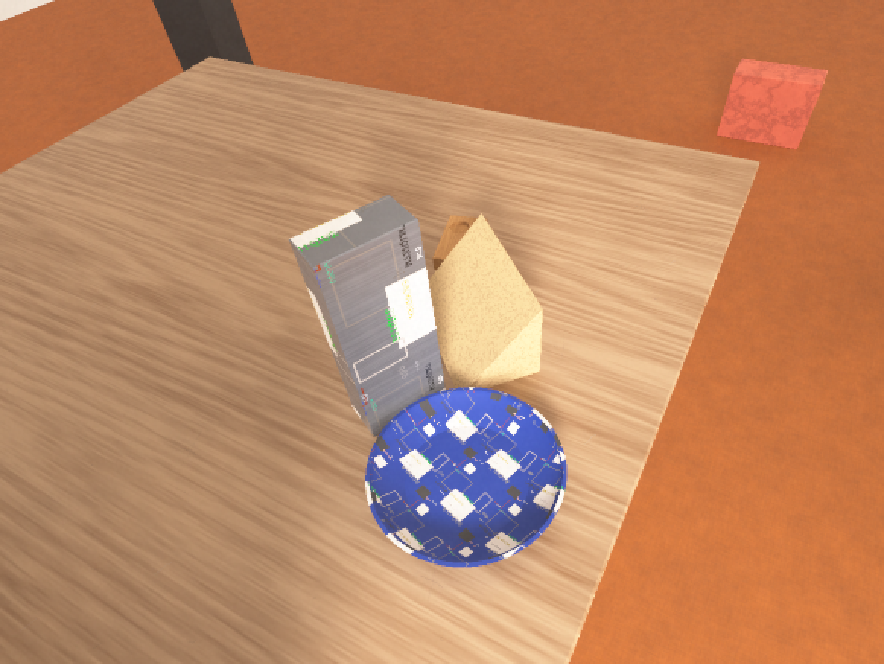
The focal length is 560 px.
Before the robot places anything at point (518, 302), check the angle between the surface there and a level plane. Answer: Roughly 46 deg
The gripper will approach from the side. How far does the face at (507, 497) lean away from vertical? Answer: Roughly 90 deg
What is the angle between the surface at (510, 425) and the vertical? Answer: Roughly 62 deg
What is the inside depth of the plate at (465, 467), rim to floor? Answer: Roughly 2 centimetres
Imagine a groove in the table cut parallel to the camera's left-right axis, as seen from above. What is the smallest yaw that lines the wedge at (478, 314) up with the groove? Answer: Roughly 72 deg
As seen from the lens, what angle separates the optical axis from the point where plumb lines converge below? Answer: Roughly 44 deg
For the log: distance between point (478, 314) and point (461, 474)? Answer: Roughly 15 centimetres
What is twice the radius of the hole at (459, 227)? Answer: Roughly 2 centimetres
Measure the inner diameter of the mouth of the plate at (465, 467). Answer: Roughly 15 centimetres
